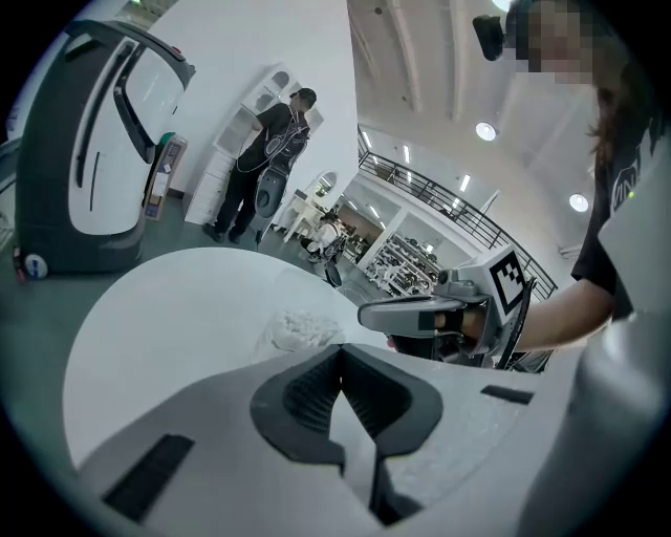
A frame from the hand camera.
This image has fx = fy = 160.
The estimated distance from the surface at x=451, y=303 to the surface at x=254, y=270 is 0.3 meters.
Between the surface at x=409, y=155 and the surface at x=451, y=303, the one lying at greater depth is the surface at x=409, y=155.
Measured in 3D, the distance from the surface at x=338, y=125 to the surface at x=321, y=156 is 0.6 meters.
